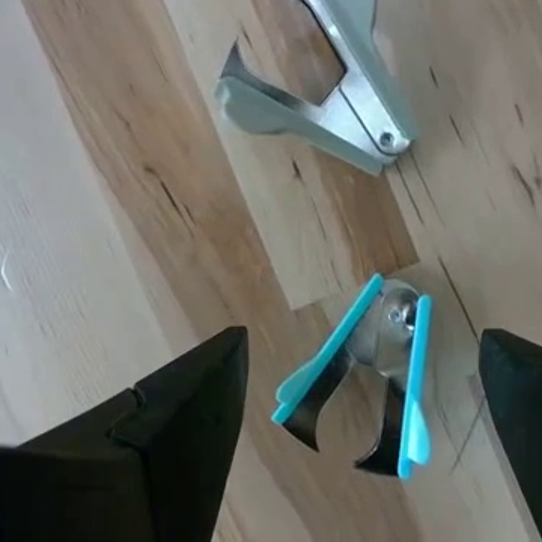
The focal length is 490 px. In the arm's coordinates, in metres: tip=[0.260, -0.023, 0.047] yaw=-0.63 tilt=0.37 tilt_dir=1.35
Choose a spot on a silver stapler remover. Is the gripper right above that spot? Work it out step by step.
Silver stapler remover: pixel (357, 115)
Going straight down, the gripper lands at: (377, 339)
Offset right in the picture ≈ -0.005 m
Offset up in the picture ≈ 0.063 m
Picture right, in the arm's axes = (cos(yaw), sin(yaw)) = (cos(-0.63), sin(-0.63)) = (0.808, -0.589)
Picture up, in the arm's axes = (-sin(yaw), cos(yaw)) = (0.589, 0.808)
Move = offset right · picture right + offset up · picture up = -0.005 · (0.808, -0.589) + 0.063 · (0.589, 0.808) = (0.033, 0.054) m
Target = tip + move = (0.260, -0.023) + (0.033, 0.054) = (0.293, 0.031) m
Length of the move = √(0.033² + 0.054²) = 0.063 m
Lined up (within 0.02 m)? 0.063 ≥ 0.02, so no
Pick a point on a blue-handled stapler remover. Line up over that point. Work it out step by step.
Blue-handled stapler remover: pixel (395, 334)
Going straight down, the gripper lands at: (377, 339)
Offset right in the picture ≈ 0.005 m
Offset up in the picture ≈ 0.001 m
Picture right, in the arm's axes = (cos(yaw), sin(yaw)) = (cos(-0.63), sin(-0.63)) = (0.808, -0.589)
Picture up, in the arm's axes = (-sin(yaw), cos(yaw)) = (0.589, 0.808)
Move = offset right · picture right + offset up · picture up = 0.005 · (0.808, -0.589) + 0.001 · (0.589, 0.808) = (0.005, -0.002) m
Target = tip + move = (0.260, -0.023) + (0.005, -0.002) = (0.265, -0.025) m
Length of the move = √(0.005² + (-0.002)²) = 0.005 m
Lined up before the move (within 0.02 m)? 0.005 < 0.02, so yes
